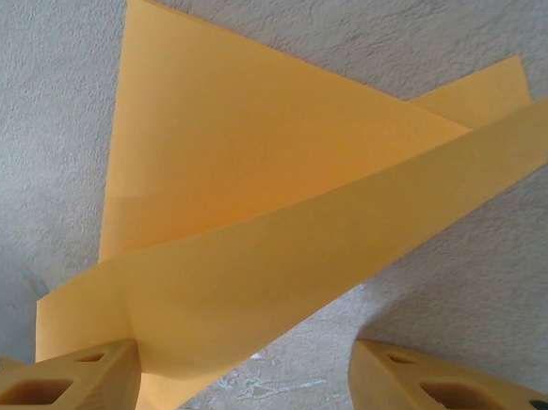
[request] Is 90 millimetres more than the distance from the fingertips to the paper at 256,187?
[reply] Yes
